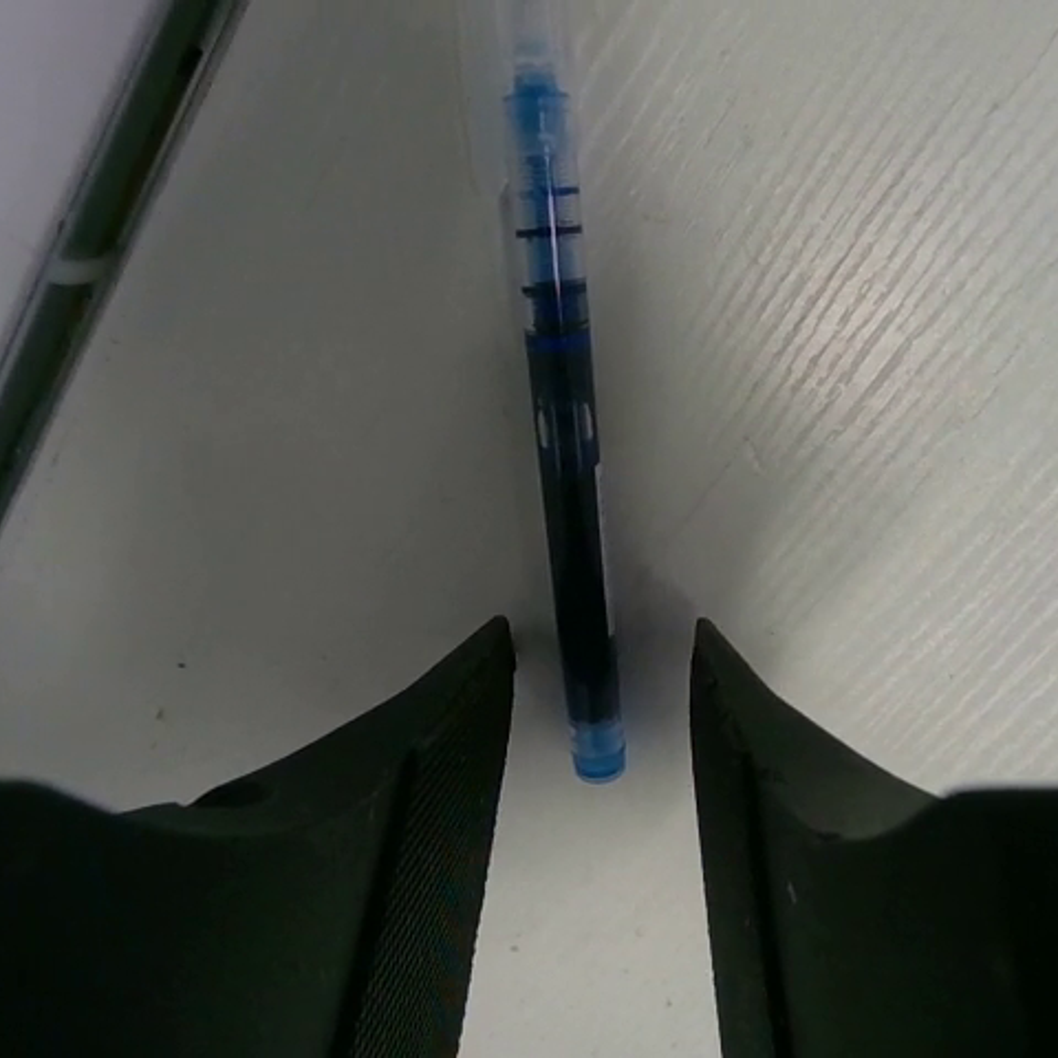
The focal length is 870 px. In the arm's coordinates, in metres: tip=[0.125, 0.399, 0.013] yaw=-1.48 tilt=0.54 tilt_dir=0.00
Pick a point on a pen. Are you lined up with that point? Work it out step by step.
Pen: pixel (543, 188)
Where the gripper would land: (598, 638)
Error right in the picture ≈ -0.008 m
Error up in the picture ≈ 0.072 m
Picture right, in the arm's axes = (cos(yaw), sin(yaw)) = (cos(-1.48), sin(-1.48)) = (0.091, -0.996)
Picture up, in the arm's axes = (-sin(yaw), cos(yaw)) = (0.996, 0.091)
Move = error right × picture right + error up × picture up = -0.008 × (0.091, -0.996) + 0.072 × (0.996, 0.091) = (0.071, 0.015) m
Goal = tip + move = (0.125, 0.399) + (0.071, 0.015) = (0.196, 0.414) m
Length of the move = √(0.071² + 0.015²) = 0.073 m
Lined up (within 0.02 m)? 0.073 ≥ 0.02, so no
